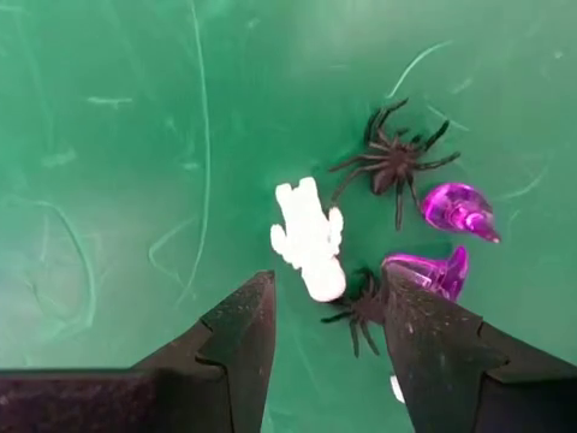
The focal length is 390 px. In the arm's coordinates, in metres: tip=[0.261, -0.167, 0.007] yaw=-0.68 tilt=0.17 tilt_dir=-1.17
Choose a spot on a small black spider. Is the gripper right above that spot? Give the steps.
Small black spider: at (366, 310)
Going straight down, the gripper lands at: (326, 278)
Error right in the picture ≈ 0.015 m
Error up in the picture ≈ -0.016 m
Picture right, in the arm's axes = (cos(yaw), sin(yaw)) = (cos(-0.68), sin(-0.68)) = (0.778, -0.629)
Picture up, in the arm's axes = (-sin(yaw), cos(yaw)) = (0.629, 0.778)
Move = error right × picture right + error up × picture up = 0.015 × (0.778, -0.629) + (-0.016) × (0.629, 0.778) = (0.002, -0.022) m
Goal = tip + move = (0.261, -0.167) + (0.002, -0.022) = (0.263, -0.189) m
Length of the move = √(0.002² + (-0.022)²) = 0.022 m
Lined up (within 0.02 m)? 0.022 ≥ 0.02, so no
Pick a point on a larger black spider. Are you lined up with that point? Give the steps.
Larger black spider: at (393, 162)
Going straight down, the gripper lands at: (326, 278)
Error right in the picture ≈ 0.020 m
Error up in the picture ≈ 0.033 m
Picture right, in the arm's axes = (cos(yaw), sin(yaw)) = (cos(-0.68), sin(-0.68)) = (0.778, -0.629)
Picture up, in the arm's axes = (-sin(yaw), cos(yaw)) = (0.629, 0.778)
Move = error right × picture right + error up × picture up = 0.020 × (0.778, -0.629) + 0.033 × (0.629, 0.778) = (0.036, 0.013) m
Goal = tip + move = (0.261, -0.167) + (0.036, 0.013) = (0.297, -0.154) m
Length of the move = √(0.036² + 0.013²) = 0.038 m
Lined up (within 0.02 m)? 0.038 ≥ 0.02, so no
